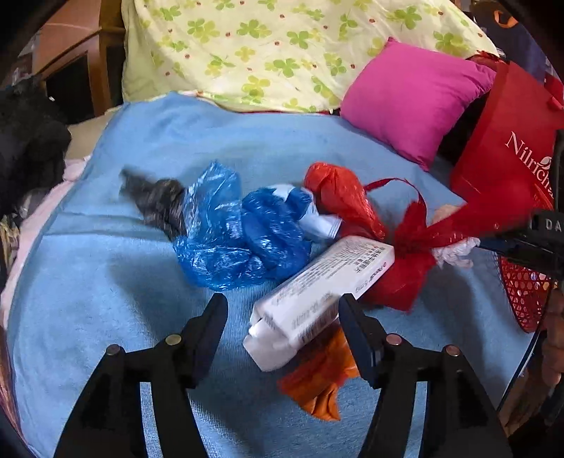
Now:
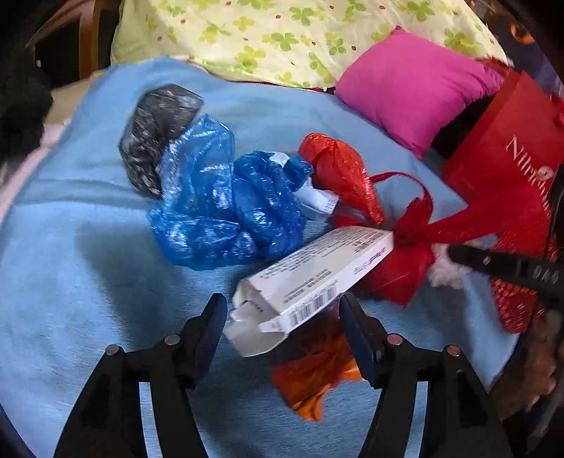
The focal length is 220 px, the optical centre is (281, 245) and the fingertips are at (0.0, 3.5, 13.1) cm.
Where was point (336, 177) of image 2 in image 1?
[339, 202]
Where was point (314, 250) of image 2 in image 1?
[319, 271]
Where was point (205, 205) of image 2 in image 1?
[221, 236]
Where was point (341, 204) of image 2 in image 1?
[344, 226]
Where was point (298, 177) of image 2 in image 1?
[299, 207]
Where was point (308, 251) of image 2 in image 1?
[314, 272]
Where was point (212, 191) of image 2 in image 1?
[225, 224]
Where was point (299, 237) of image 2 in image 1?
[304, 259]
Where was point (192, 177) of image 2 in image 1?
[208, 213]
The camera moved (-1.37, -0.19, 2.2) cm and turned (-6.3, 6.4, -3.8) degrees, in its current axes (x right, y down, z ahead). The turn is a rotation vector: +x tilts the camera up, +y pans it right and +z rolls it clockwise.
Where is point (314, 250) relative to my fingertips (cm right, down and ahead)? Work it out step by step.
In image 1: (319, 271)
Lens distortion: small
Corrected for the turn = (319, 271) rotated by (6.3, -6.4, 3.8) degrees = (293, 248)
Parallax in x = 293 - 314 = -21 px
Pixels from centre = 293 - 281 = 12 px
Depth = (focal length * move right - pixels from centre * move ahead) / parallax = (220 * (-1.37) - 12 * 2.2) / (-21) = (-301.4 - 26.4) / (-21) = -327.8 / (-21) = 15.6 cm
Right of the camera = (x - centre x) * depth / focal length = (314 - 281) * 15.6 / 220 = 2.3 cm
Down from the camera = (y - centre y) * depth / focal length = (250 - 245) * 15.6 / 220 = 0.4 cm
Offset = (right, down, depth) - fingertips = (2.3, 0.4, 15.6) - (0.0, 3.5, 13.1) = (2.3, -3.1, 2.5) cm
Between the fingers? no
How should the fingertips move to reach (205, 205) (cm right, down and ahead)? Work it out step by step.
In image 1: (221, 236)
Lens distortion: too large to triangulate
Depth: about 13.2 cm
Right of the camera: about -4.9 cm
Down from the camera: about -2.5 cm
Offset = (right, down, depth) - fingertips = (-4.9, -2.5, 13.2) - (0.0, 3.5, 13.1) = (-4.9, -6.0, 0.1) cm
Between the fingers? no
